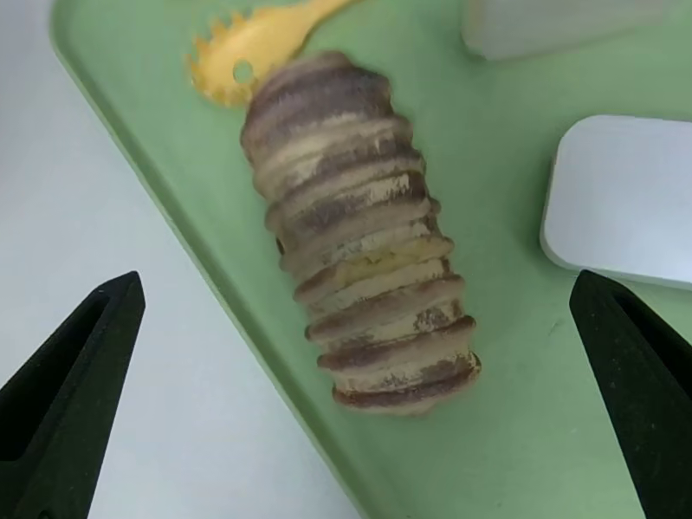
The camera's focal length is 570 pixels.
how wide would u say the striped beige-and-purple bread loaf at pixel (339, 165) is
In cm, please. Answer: Something like 6.8 cm.
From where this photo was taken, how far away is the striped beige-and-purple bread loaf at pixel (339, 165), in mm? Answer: It's roughly 222 mm from the lens.
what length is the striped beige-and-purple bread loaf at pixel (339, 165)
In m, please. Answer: Looks like 0.155 m.
